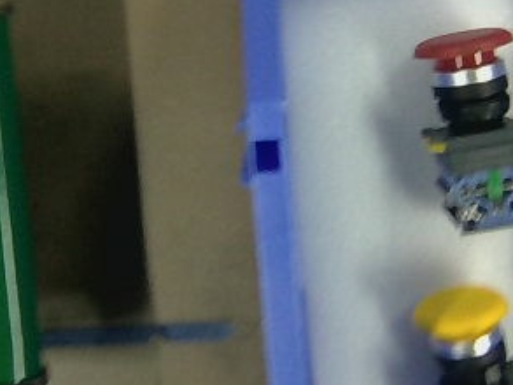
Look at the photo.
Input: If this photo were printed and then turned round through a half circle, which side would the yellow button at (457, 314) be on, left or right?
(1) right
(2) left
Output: (2) left
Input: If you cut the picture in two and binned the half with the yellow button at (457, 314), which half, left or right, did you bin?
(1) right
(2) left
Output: (1) right
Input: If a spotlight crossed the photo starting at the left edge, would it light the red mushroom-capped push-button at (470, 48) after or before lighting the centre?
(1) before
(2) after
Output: (2) after
